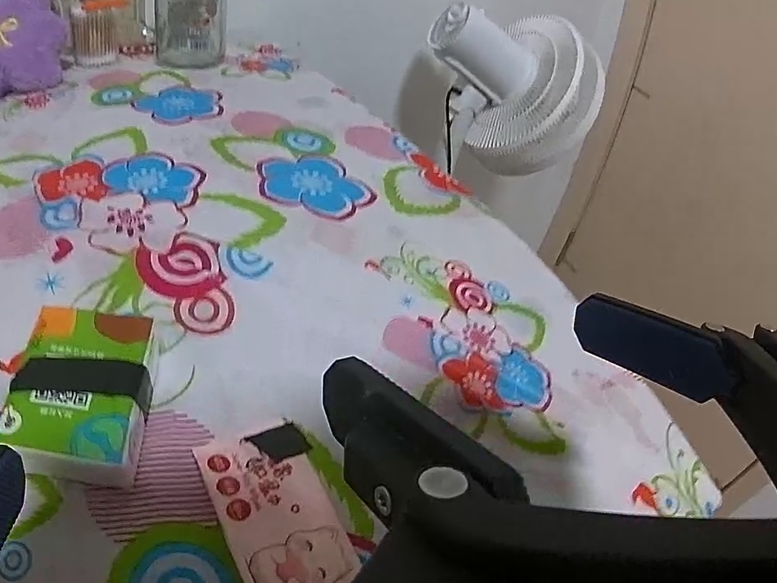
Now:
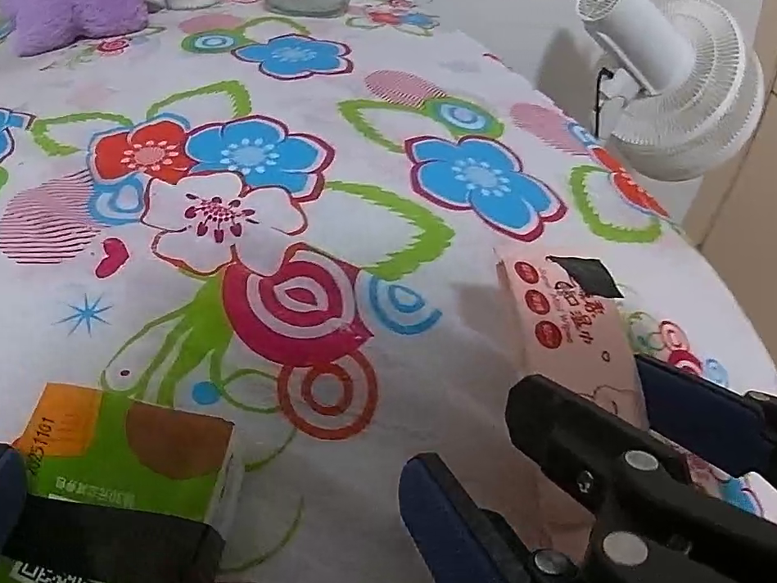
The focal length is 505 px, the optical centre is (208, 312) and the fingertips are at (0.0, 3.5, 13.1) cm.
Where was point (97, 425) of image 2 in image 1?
[76, 321]
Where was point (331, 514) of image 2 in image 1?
[211, 372]
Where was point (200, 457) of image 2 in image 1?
[138, 333]
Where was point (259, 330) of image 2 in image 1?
[160, 282]
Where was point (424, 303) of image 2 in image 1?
[262, 259]
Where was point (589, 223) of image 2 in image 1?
[394, 205]
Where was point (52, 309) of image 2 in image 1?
[26, 282]
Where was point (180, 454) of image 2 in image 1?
[127, 332]
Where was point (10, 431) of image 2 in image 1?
[12, 349]
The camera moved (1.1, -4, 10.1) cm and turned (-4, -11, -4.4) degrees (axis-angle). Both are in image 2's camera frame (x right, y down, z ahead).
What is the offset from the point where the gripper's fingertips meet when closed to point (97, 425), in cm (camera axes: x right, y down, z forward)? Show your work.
In image 1: (76, 321)
Lens distortion: small
Without the rotation = (76, 321) rotated by (4, 11, 4.4) degrees = (177, 280)
Shift in y = 280 - 425 = -145 px
Pixels from centre = 280 - 312 = -32 px
Depth = (focal length · move down - pixels from centre · move ahead) / shift = (505 · (-4) - (-32) · 10.1) / (-145) = (-2020 - (-323.2)) / (-145) = -1696.8 / (-145) = 11.7 cm
Right of the camera ≈ -2.7 cm
Down from the camera ≈ 2.7 cm
From the fingertips = (right, down, depth) - fingertips = (-2.7, 2.7, 11.7) - (0.0, 3.5, 13.1) = (-2.7, -0.8, -1.4) cm
If I closed now, would that point be between the fingertips? maybe
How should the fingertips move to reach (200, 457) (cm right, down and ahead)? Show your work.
In image 1: (138, 333)
Lens distortion: small
Without the rotation = (138, 333) rotated by (4, 11, 4.4) degrees = (235, 296)
Shift in y = 296 - 457 = -161 px
Pixels from centre = 296 - 312 = -16 px
Depth = (focal length · move down - pixels from centre · move ahead) / shift = (505 · (-4) - (-16) · 10.1) / (-161) = (-2020 - (-161.6)) / (-161) = -1858.4 / (-161) = 11.5 cm
Right of the camera = (x - centre x) · depth / focal length = (200 - 208) · 11.5 / 505 = -0.2 cm
Down from the camera = (y - centre y) · depth / focal length = (457 - 312) · 11.5 / 505 = 3.3 cm
From the fingertips = (right, down, depth) - fingertips = (-0.2, 3.3, 11.5) - (0.0, 3.5, 13.1) = (-0.2, -0.2, -1.6) cm
If I closed now, would that point be between the fingertips? yes
